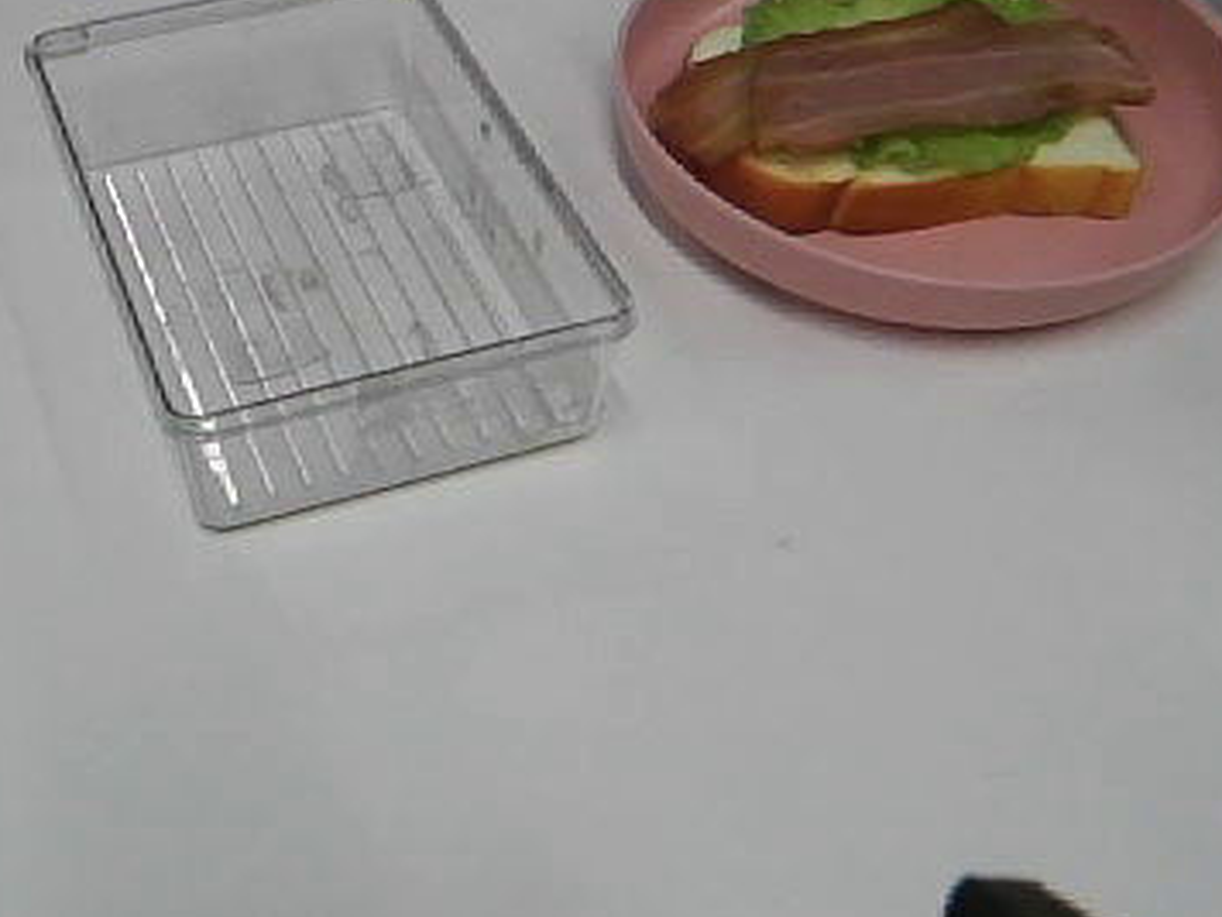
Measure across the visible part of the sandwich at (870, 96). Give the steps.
Actual size: about 16.5 cm
Opposite edges: (649, 113), (1149, 76)
Size in the image = sqrt((1149 - 649)^2 + (113 - 76)^2) = 501 px
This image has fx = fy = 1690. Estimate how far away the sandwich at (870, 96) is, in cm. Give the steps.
Distance from the camera = focal length * actual size / size in the image = 1690 * 16.5 / 501 = 55.7 cm
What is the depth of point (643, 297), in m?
0.538
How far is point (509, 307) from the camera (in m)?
0.533
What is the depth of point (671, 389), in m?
0.511
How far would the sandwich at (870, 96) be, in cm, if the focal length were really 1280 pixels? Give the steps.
Distance from the camera = focal length * actual size / size in the image = 1280 * 16.5 / 501 = 42.2 cm
